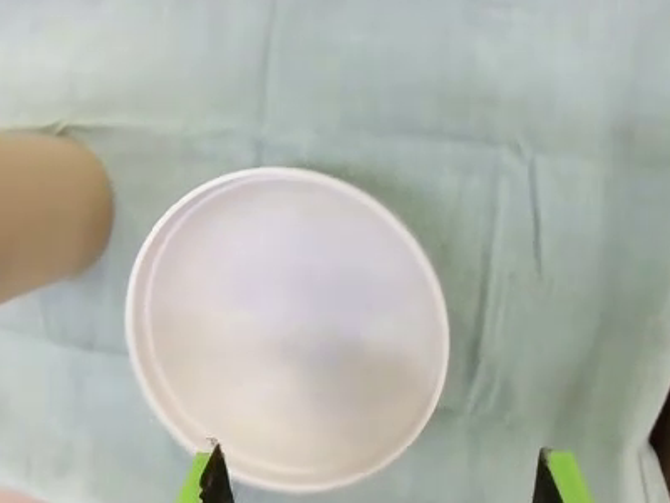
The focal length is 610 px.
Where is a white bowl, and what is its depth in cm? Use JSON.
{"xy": [287, 326], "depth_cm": 24.9}
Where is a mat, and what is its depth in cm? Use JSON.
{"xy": [501, 84], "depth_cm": 21.8}
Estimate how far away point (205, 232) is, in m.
0.218
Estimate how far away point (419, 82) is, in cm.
22.3
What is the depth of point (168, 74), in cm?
23.8
